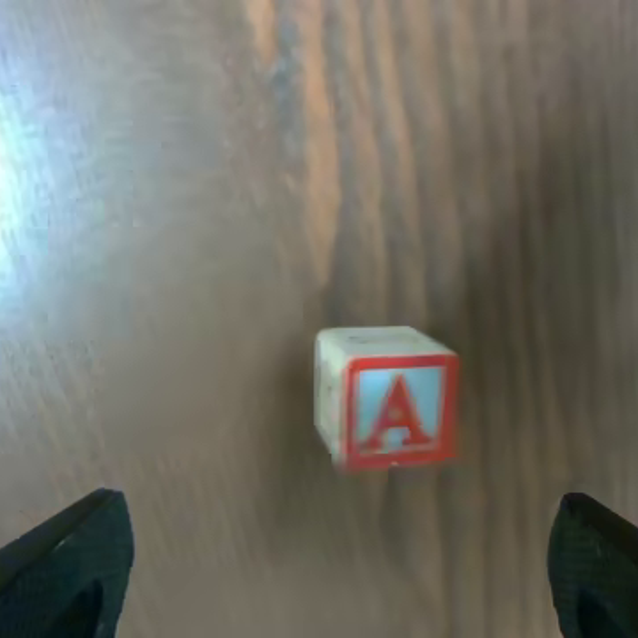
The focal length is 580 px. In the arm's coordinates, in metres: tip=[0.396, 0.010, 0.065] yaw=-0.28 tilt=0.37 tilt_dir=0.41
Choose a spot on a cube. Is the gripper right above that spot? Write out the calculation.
Cube: pixel (385, 365)
Going straight down, the gripper lands at: (257, 379)
Gap right in the image ≈ 0.027 m
Gap up in the image ≈ 0.012 m
Image right, in the arm's axes = (cos(yaw), sin(yaw)) = (cos(-0.28), sin(-0.28)) = (0.961, -0.276)
Image up, in the arm's axes = (-sin(yaw), cos(yaw)) = (0.276, 0.961)
Move = gap right * image right + gap up * image up = 0.027 * (0.961, -0.276) + 0.012 * (0.276, 0.961) = (0.029, 0.004) m
New position = tip + move = (0.396, 0.010) + (0.029, 0.004) = (0.425, 0.014) m
Length of the move = sqrt(0.029^2 + 0.004^2) = 0.029 m
Lined up (within 0.02 m)? 0.029 >= 0.02, so no
